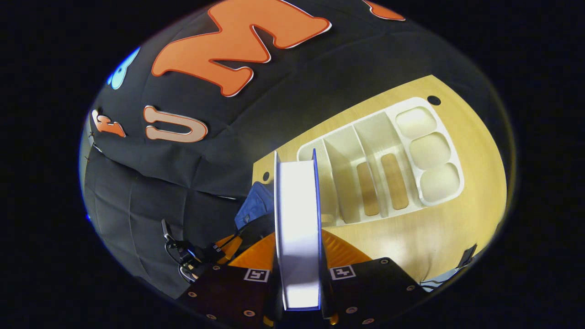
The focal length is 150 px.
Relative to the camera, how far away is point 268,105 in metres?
0.426

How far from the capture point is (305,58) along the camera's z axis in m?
0.256

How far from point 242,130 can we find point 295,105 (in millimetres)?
235

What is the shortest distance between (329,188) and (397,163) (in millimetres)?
230

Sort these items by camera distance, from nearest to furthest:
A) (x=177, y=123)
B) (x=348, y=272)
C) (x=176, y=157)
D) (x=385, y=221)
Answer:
(x=348, y=272), (x=385, y=221), (x=177, y=123), (x=176, y=157)

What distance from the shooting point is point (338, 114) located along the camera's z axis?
0.543 metres

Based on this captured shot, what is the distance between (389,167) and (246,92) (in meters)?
0.479

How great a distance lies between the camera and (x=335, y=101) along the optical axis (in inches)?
17.68

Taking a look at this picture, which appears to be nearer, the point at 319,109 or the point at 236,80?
the point at 236,80

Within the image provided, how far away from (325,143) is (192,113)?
0.435m

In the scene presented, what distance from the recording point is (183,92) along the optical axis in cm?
26.6

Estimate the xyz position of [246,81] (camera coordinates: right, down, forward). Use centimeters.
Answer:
(-12.3, -26.0, 30.2)

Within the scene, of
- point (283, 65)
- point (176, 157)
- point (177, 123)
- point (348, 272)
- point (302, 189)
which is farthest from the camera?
point (176, 157)

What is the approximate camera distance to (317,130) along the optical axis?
609mm

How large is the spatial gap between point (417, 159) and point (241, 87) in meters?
0.455

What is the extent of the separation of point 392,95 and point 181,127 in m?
0.813

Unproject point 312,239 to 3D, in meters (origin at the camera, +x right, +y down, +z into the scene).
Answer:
(0.016, 0.066, 0.108)

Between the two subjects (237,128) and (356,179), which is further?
(237,128)

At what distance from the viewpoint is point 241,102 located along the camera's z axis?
0.381 m

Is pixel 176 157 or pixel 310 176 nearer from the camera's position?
pixel 310 176

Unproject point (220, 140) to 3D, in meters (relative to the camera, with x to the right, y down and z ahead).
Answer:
(-0.325, -0.142, 0.585)

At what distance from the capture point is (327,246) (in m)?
0.102

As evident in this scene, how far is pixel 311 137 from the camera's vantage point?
2.055 feet
